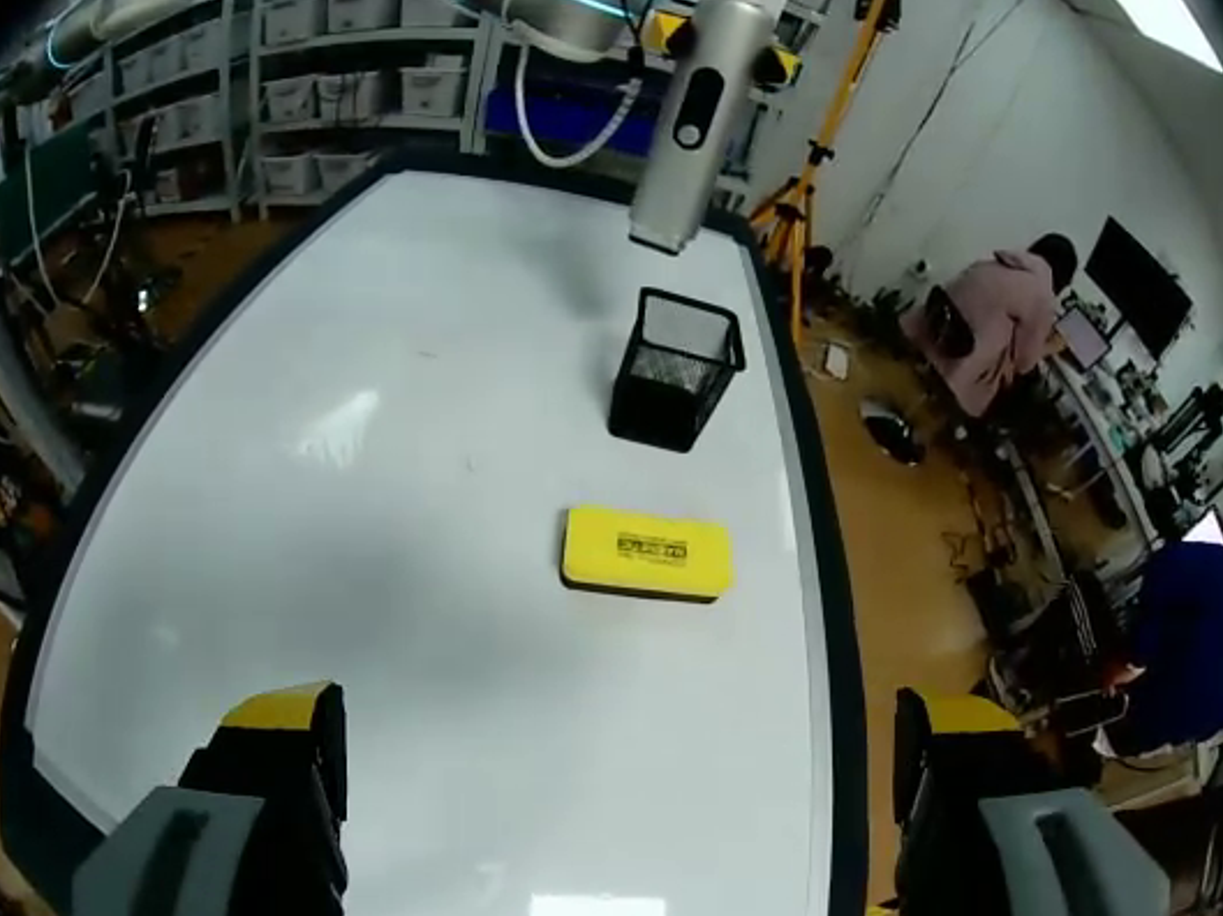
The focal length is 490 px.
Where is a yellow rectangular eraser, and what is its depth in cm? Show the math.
Pixel: (616, 551)
Endpoints: (565, 545), (730, 567)
Apparent size = √((730 - 565)² + (567 - 545)²) = 166 px
Physical size ≈ 10.7 cm
Distance = focal length · physical size / apparent size = 490 · 10.7 / 166 = 31.6 cm
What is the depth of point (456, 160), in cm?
67.6
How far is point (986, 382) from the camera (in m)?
1.358
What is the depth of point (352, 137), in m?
1.532
